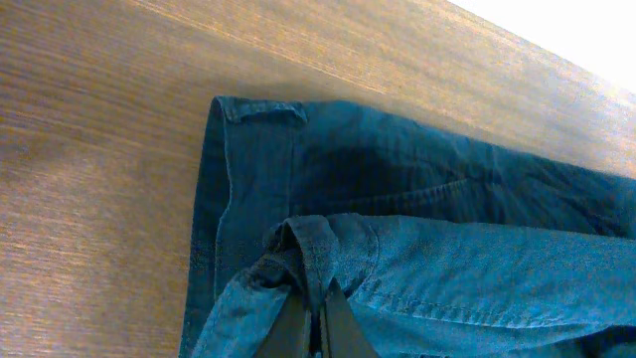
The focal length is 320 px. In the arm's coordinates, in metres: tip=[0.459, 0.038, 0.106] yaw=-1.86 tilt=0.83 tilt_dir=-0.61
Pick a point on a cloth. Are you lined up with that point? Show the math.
Cloth: at (533, 281)
Where the gripper would land if lowered straight down: (253, 289)
Offset right in the picture ≈ 0.186 m
Offset up in the picture ≈ 0.007 m
Picture right, in the arm's axes = (cos(yaw), sin(yaw)) = (cos(-1.86), sin(-1.86)) = (-0.285, -0.958)
Picture up, in the arm's axes = (-sin(yaw), cos(yaw)) = (0.958, -0.285)
Move = offset right * picture right + offset up * picture up = 0.186 * (-0.285, -0.958) + 0.007 * (0.958, -0.285) = (-0.046, -0.180) m
New position = tip + move = (0.459, 0.038) + (-0.046, -0.180) = (0.413, -0.142) m
Distance to move = sqrt((-0.046)^2 + (-0.180)^2) = 0.186 m
Lined up (within 0.02 m)? 0.186 >= 0.02, so no
